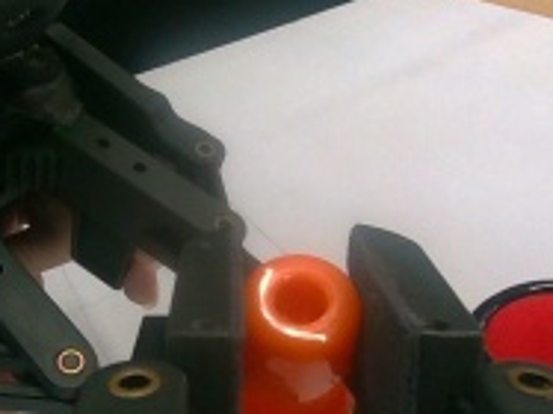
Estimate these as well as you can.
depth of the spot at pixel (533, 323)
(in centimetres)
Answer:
22.7 centimetres.
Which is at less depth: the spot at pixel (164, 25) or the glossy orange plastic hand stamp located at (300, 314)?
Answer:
The glossy orange plastic hand stamp located at (300, 314).
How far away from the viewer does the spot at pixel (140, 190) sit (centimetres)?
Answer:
13.9 centimetres.
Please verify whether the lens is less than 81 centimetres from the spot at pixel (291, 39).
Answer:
Yes.
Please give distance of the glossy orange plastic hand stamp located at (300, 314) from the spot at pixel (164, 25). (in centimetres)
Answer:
62.7 centimetres.
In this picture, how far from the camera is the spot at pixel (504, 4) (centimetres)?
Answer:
57.4 centimetres.
